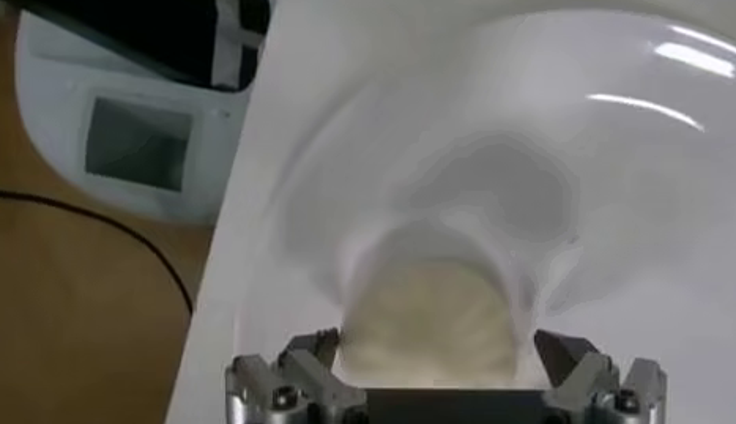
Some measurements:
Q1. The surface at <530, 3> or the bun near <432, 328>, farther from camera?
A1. surface at <530, 3>

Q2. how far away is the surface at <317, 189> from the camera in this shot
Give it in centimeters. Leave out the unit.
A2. 24.6

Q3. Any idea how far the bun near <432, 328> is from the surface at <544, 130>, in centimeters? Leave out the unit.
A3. 11.1

